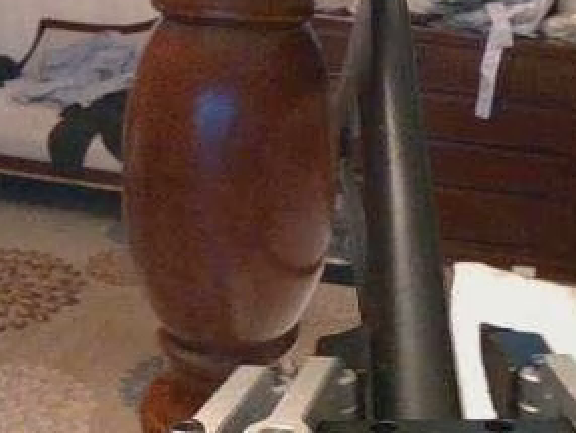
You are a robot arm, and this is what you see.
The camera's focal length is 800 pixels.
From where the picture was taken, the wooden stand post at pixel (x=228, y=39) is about 0.27 m away.
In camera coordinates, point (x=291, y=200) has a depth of 0.29 m.
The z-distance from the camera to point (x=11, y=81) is 3.48 m.
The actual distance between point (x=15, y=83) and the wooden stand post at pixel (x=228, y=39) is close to 3.38 m.
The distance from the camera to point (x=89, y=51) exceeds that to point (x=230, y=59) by 3.11 m.
